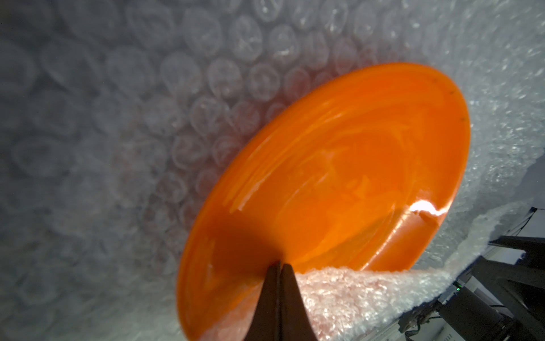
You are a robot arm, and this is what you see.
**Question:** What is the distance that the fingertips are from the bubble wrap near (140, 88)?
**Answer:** Approximately 0.090m.

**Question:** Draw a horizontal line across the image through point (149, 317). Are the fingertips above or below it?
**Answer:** Above.

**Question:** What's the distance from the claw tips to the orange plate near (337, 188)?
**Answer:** Approximately 0.052m.

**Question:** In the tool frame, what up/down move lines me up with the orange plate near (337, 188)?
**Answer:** 0.040m up.

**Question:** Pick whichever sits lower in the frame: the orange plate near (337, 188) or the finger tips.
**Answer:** The finger tips.

